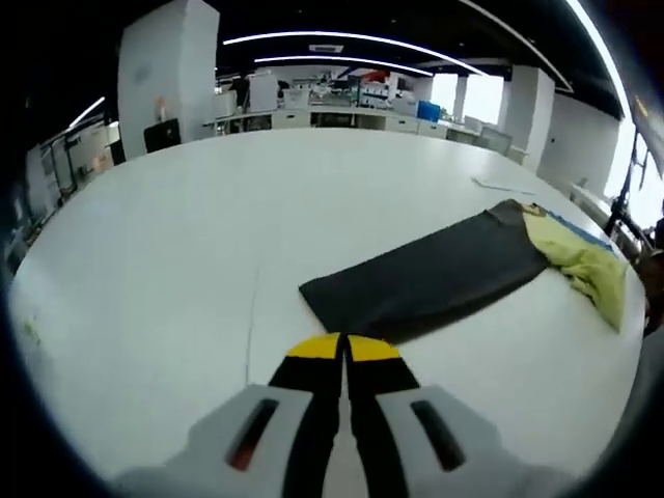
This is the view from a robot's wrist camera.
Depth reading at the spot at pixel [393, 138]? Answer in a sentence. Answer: It's about 76.5 centimetres away.
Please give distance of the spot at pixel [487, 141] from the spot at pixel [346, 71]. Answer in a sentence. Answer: The distance is about 528.1 centimetres.
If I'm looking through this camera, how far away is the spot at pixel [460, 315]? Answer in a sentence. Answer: It's 16.5 centimetres away.
